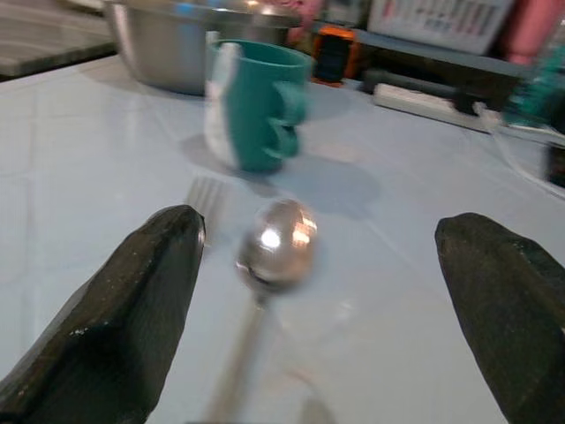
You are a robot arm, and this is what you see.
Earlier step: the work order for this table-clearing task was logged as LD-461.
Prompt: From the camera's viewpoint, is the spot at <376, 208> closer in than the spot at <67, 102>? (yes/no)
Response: yes

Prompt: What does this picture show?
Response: It shows a gripper's view of a light-coloured table with cutlery, a mug and a metal pot or bowl on it.

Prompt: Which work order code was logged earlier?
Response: LD-461

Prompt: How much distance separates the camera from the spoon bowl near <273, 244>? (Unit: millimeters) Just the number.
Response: 201

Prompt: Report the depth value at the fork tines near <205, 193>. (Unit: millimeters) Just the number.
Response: 271

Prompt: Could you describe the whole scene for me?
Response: A metal spoon and a fork lie on a pale, shiny tabletop between two dark gripper fingers. Behind them stands a green and white mug next to a large metal bowl or pot. The background is blurry, with a power strip, a white basket-like container and some other clutter.

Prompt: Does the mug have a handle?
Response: Yes, there is a handle on its right side.

